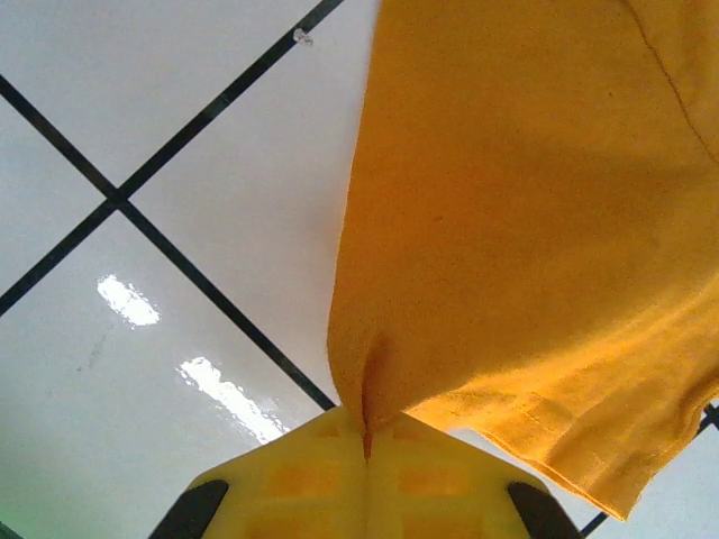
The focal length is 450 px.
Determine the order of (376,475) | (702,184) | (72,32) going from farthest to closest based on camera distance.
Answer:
1. (702,184)
2. (72,32)
3. (376,475)

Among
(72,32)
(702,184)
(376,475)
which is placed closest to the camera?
(376,475)

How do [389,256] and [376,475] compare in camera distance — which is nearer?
[376,475]

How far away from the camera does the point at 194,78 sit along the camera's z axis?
12.6 cm

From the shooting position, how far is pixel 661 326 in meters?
0.15

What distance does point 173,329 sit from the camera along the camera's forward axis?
0.446 feet

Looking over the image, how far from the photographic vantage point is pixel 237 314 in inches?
5.43

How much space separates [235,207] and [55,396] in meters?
0.08

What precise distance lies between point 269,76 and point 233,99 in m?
0.01

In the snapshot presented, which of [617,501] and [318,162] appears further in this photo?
[617,501]

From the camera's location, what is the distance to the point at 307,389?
0.474ft

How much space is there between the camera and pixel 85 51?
0.397ft

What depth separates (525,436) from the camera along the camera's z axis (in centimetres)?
14.9

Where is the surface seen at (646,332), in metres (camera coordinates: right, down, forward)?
(0.095, 0.020, 0.145)

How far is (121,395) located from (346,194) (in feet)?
0.31

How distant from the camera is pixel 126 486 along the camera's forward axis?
0.14 metres

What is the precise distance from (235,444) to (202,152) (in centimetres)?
9.2

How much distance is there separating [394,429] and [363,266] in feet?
0.22

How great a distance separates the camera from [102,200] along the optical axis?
128 mm

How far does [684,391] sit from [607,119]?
10.0cm

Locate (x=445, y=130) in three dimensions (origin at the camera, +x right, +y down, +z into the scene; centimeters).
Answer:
(2.7, -4.3, 13.4)

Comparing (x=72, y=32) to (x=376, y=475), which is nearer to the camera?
(x=376, y=475)

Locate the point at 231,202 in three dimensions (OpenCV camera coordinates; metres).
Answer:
(-0.037, -0.021, 0.132)
